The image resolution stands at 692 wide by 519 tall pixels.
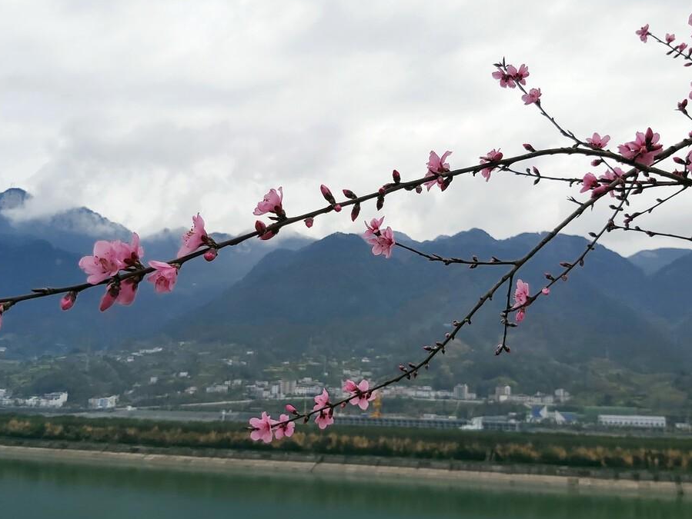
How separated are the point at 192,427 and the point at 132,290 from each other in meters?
33.4

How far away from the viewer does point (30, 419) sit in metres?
35.8

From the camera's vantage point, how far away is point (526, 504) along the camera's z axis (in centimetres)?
1891

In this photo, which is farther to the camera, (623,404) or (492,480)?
(623,404)

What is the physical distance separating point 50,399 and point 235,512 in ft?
213

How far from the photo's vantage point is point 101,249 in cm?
102

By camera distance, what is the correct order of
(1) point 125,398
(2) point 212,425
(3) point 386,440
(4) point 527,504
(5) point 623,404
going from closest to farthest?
(4) point 527,504 → (3) point 386,440 → (2) point 212,425 → (5) point 623,404 → (1) point 125,398

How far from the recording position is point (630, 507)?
1890cm

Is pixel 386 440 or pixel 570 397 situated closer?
pixel 386 440

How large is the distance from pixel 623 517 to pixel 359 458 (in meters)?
11.1

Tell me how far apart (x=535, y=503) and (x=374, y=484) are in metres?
5.70

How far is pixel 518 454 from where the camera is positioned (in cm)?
2525

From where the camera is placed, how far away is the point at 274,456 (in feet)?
86.1

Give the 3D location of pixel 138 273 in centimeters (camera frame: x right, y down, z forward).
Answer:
(-32, 2, 102)

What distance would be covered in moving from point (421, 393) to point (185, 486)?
2068 inches

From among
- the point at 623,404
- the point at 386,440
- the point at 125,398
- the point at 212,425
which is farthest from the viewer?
the point at 125,398

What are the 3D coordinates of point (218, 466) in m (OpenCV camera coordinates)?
(-5.07, 8.29, 26.06)

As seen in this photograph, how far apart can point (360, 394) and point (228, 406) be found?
211ft

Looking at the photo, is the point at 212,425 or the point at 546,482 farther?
the point at 212,425

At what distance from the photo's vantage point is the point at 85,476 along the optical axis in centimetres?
2289

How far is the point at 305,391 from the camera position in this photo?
240 ft

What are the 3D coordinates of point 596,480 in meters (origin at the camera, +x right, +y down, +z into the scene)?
(8.90, 7.86, 22.69)

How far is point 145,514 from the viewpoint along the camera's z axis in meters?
16.4
